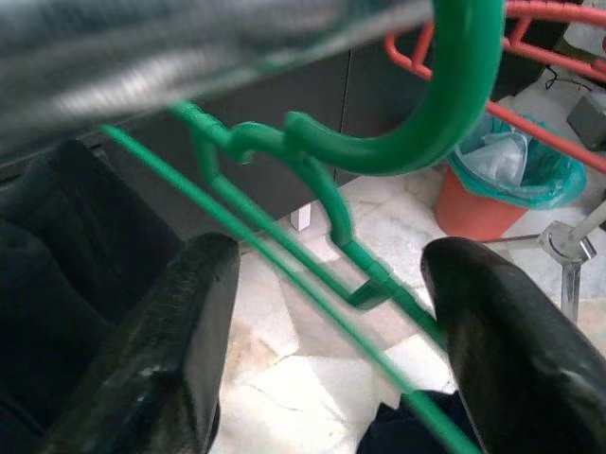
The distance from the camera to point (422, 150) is 2.6 inches.
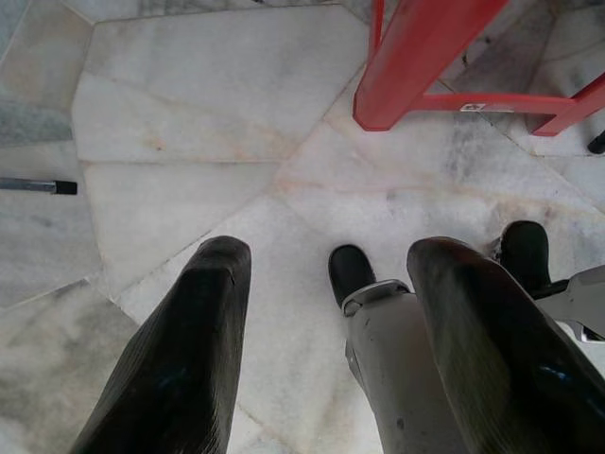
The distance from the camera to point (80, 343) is 25.2 inches.
